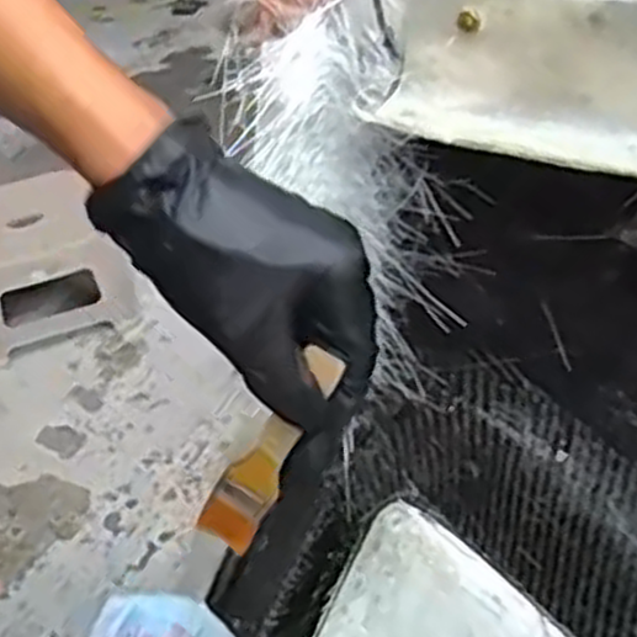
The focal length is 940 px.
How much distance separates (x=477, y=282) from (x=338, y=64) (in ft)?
0.409

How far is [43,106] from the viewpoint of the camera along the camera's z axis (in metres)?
0.346

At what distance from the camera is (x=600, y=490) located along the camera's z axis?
45.2 centimetres

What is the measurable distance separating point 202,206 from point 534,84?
0.150 m

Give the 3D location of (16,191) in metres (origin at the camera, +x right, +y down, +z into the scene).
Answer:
(-0.448, -0.189, 1.343)

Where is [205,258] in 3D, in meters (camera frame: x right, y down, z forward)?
(-0.043, -0.023, 0.347)

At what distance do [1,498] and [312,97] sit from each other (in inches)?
35.09

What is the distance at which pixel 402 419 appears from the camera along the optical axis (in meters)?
0.504

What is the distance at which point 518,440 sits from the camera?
47.1 cm

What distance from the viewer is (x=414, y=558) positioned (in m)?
0.451

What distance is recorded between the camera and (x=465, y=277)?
0.468 meters

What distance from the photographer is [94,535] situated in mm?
1126

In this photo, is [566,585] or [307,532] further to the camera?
[307,532]

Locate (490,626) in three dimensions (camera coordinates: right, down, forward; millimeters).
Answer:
(75, 136, 434)

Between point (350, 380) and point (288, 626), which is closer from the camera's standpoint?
point (350, 380)

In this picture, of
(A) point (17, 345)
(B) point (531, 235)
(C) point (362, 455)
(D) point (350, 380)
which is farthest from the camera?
(A) point (17, 345)

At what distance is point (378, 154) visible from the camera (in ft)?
1.514

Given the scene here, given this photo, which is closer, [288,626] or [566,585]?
[566,585]

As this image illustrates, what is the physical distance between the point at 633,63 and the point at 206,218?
17.5cm

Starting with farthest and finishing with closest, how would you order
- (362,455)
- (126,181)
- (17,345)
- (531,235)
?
(17,345) > (362,455) > (531,235) > (126,181)

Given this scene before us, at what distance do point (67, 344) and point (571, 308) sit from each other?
3.418 feet

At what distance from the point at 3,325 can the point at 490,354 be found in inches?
39.91

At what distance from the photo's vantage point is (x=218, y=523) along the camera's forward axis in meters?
0.467
